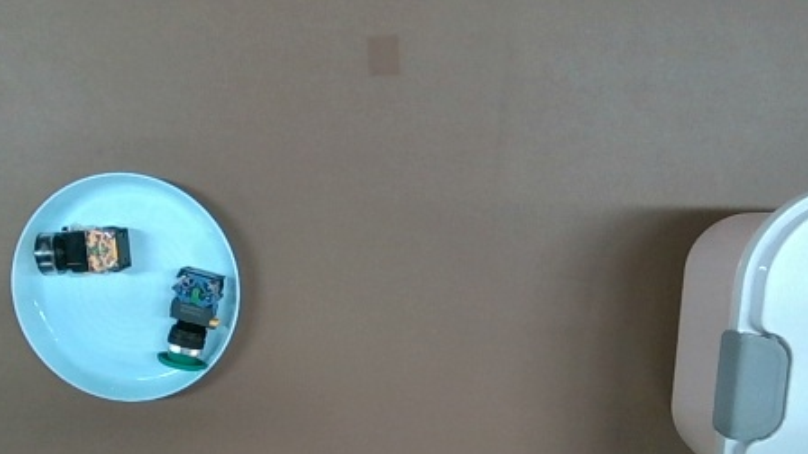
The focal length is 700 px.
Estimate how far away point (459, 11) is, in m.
0.530
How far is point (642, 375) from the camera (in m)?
0.565
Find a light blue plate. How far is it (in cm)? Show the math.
Location: (94, 326)
Edge pixels: (11, 287), (238, 287)
Size in pixels = 238 - 11 = 227 px
True size ≈ 18.4 cm
Depth = focal length × true size / size in pixels = 700 × 18.4 / 227 = 56.7 cm
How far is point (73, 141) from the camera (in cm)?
56.0
